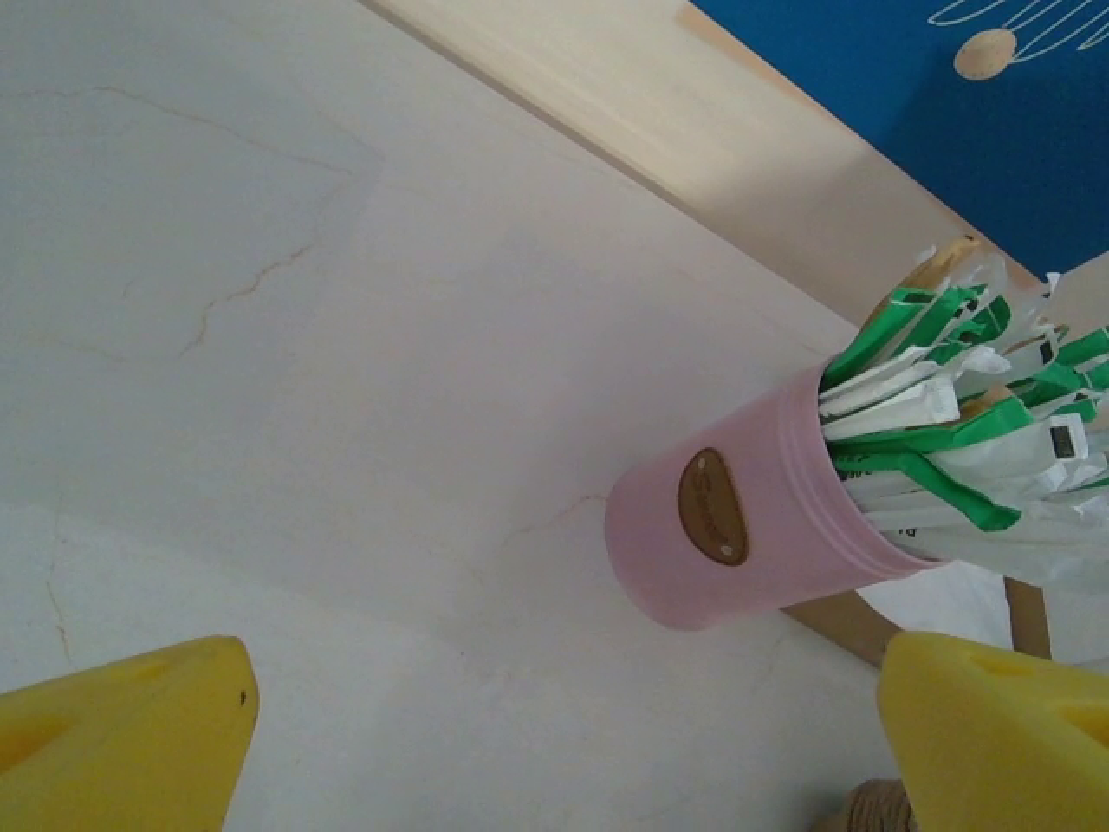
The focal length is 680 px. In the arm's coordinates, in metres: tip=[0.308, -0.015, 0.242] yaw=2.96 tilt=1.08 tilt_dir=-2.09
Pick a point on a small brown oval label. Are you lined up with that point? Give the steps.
Small brown oval label: pixel (711, 512)
Where the gripper would land if lowered straight down: (253, 763)
Offset right in the picture ≈ 0.170 m
Offset up in the picture ≈ 0.109 m
Picture right, in the arm's axes = (cos(yaw), sin(yaw)) = (cos(2.96), sin(2.96)) = (-0.984, 0.181)
Picture up, in the arm's axes = (-sin(yaw), cos(yaw)) = (-0.181, -0.984)
Move = offset right × picture right + offset up × picture up = 0.170 × (-0.984, 0.181) + 0.109 × (-0.181, -0.984) = (-0.187, -0.076) m
Goal = tip + move = (0.308, -0.015) + (-0.187, -0.076) = (0.121, -0.091) m
Length of the move = √((-0.187)² + (-0.076)²) = 0.202 m
Lined up (within 0.02 m)? 0.202 ≥ 0.02, so no
